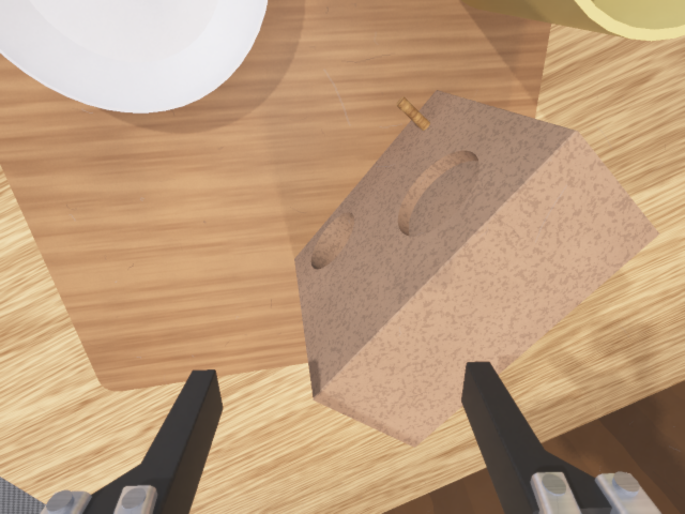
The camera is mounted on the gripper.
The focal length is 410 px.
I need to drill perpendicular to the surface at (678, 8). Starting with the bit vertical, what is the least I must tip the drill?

about 83 degrees

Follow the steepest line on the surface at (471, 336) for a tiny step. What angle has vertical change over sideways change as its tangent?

about 0 degrees

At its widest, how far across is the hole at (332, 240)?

about 37 millimetres

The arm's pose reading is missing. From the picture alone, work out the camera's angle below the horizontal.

about 60 degrees

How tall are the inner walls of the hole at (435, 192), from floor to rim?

about 7 millimetres

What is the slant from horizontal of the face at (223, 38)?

about 29 degrees

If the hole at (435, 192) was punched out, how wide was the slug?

about 43 millimetres

